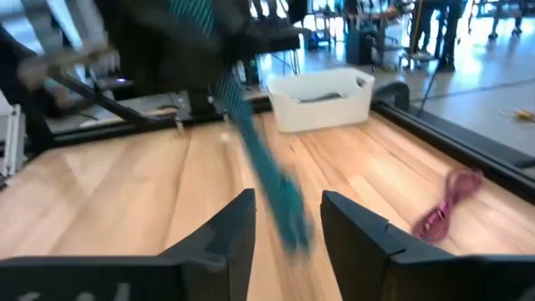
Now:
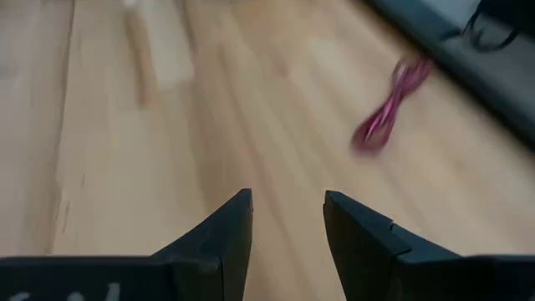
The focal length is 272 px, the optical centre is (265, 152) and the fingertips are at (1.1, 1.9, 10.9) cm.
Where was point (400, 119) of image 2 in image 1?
[458, 218]
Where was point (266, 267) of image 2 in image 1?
out of view
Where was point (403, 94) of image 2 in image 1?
[457, 197]
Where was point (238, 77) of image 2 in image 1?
[306, 184]
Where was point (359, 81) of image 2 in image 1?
[413, 187]
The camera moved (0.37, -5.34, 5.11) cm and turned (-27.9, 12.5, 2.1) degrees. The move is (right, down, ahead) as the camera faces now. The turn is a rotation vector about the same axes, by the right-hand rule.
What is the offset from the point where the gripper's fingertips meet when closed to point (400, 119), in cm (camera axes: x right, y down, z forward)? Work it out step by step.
Same point in image 1: (458, 218)
Lens distortion: small
With the camera's turn undone = (458, 218) rotated by (27.9, -12.5, -2.1) degrees = (380, 77)
Parallax in y = 77 - 119 = -42 px
Pixels from centre = 77 - 152 = -75 px
Depth = (focal length × move down - pixels from centre × move ahead) / parallax = (272 × (-5.34) - (-75) × 5.11) / (-42) = (-1452.48 - (-383.25)) / (-42) = -1069.23 / (-42) = 25.5 cm
Right of the camera = (x - centre x) × depth / focal length = (400 - 265) × 25.5 / 272 = 12.7 cm
Down from the camera = (y - centre y) × depth / focal length = (119 - 152) × 25.5 / 272 = -3.1 cm
Offset = (right, down, depth) - fingertips = (12.7, -3.1, 25.5) - (1.1, 1.9, 10.9) = (11.6, -5.0, 14.6) cm
Would the fingertips close on that exact spot? no
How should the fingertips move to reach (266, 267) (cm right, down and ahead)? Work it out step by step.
Same point in image 1: out of view, so can't triangulate
Depth by eye ≈ 18.5 cm
Right of the camera = (x - centre x) × depth / focal length = (266 - 265) × 18.5 / 272 = 0.1 cm
Down from the camera = (y - centre y) × depth / focal length = (267 - 152) × 18.5 / 272 = 7.8 cm
Offset = (right, down, depth) - fingertips = (0.1, 7.8, 18.5) - (1.1, 1.9, 10.9) = (-1.0, 5.9, 7.6) cm
Would the fingertips close on that exact spot? no
